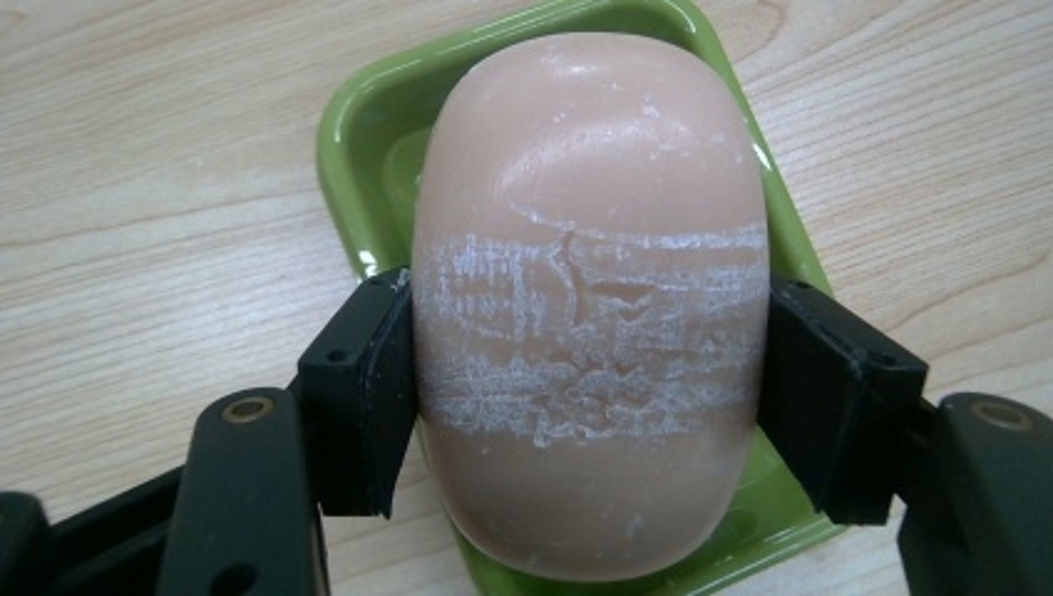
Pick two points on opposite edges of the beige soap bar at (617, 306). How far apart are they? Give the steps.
Physical size ≈ 4.8 cm
Edge pixels: (415, 306), (766, 306)
Apparent size = 766 − 415 = 351 px
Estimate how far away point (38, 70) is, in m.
0.145
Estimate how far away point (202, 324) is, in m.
0.141
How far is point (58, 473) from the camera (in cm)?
13.6
